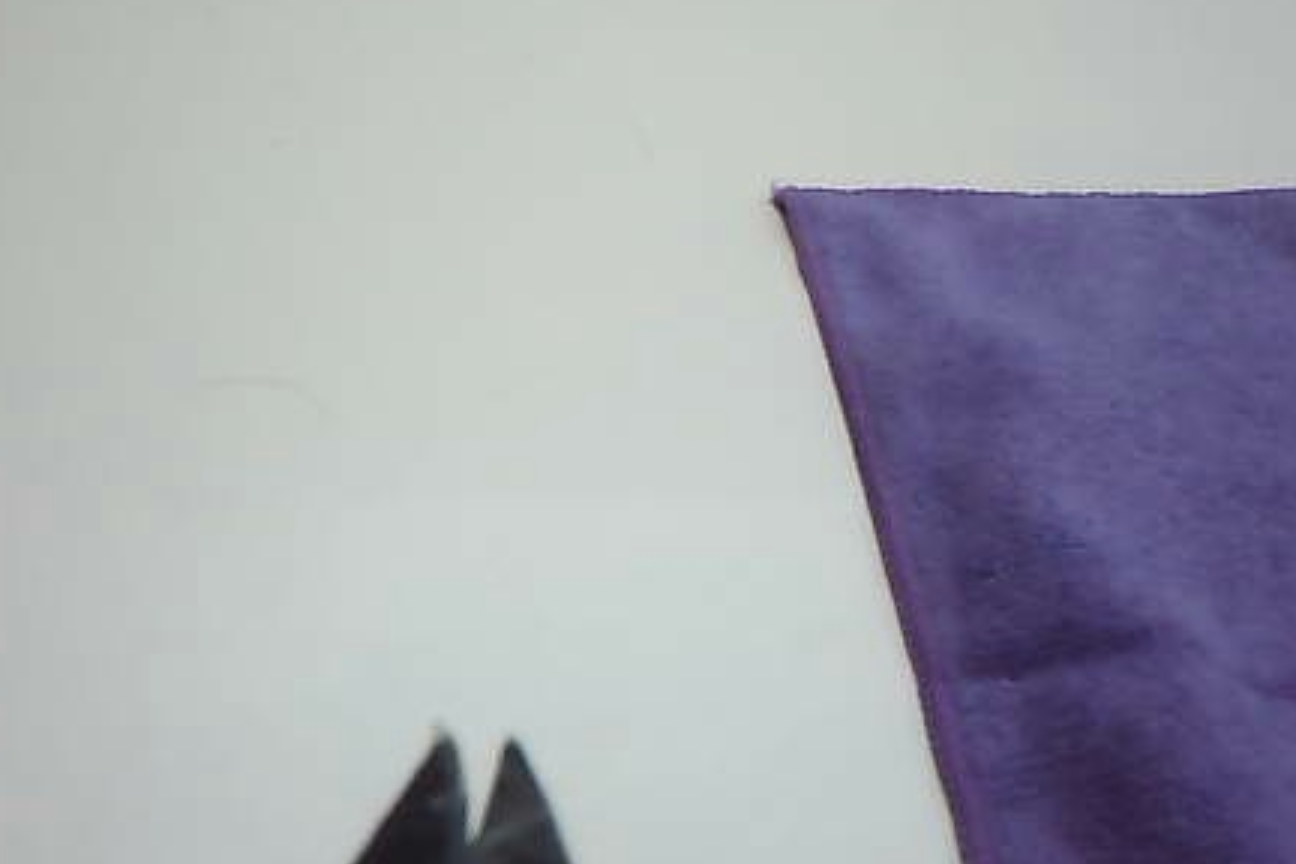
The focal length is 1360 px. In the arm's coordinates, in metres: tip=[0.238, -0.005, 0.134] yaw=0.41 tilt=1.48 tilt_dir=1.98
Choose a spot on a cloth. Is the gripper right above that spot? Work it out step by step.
Cloth: pixel (1213, 550)
Going straight down, the gripper lands: below the picture
Gap right in the picture ~ 0.117 m
Gap up in the picture ~ 0.118 m
Picture right, in the arm's axes = (cos(yaw), sin(yaw)) = (cos(0.41), sin(0.41)) = (0.917, 0.399)
Picture up, in the arm's axes = (-sin(yaw), cos(yaw)) = (-0.399, 0.917)
Move = gap right * picture right + gap up * picture up = 0.117 * (0.917, 0.399) + 0.118 * (-0.399, 0.917) = (0.060, 0.155) m
Goal = tip + move = (0.238, -0.005) + (0.060, 0.155) = (0.298, 0.150) m
Distance to move = sqrt(0.060**2 + 0.155**2) = 0.166 m
Lined up (within 0.02 m)? 0.166 >= 0.02, so no
